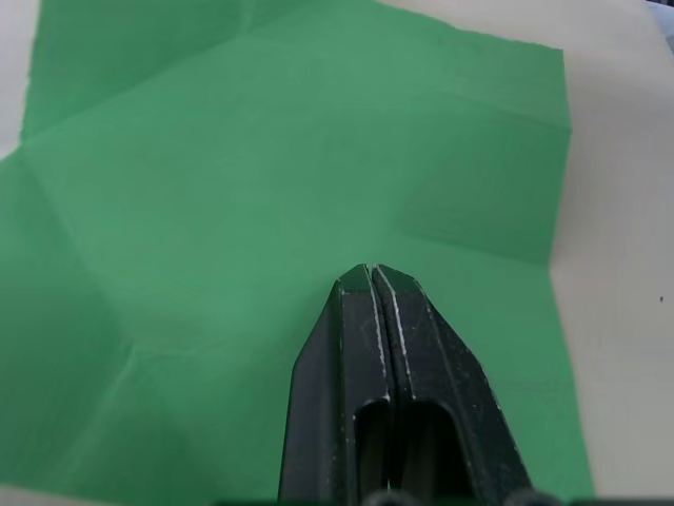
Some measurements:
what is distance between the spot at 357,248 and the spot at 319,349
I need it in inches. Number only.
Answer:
1.7
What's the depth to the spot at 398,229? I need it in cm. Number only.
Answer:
11.0
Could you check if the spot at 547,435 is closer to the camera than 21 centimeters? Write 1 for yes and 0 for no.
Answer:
1
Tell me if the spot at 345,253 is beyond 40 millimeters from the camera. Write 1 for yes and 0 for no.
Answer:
1
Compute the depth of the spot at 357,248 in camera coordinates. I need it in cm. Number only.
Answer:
10.4
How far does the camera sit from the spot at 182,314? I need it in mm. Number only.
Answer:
89
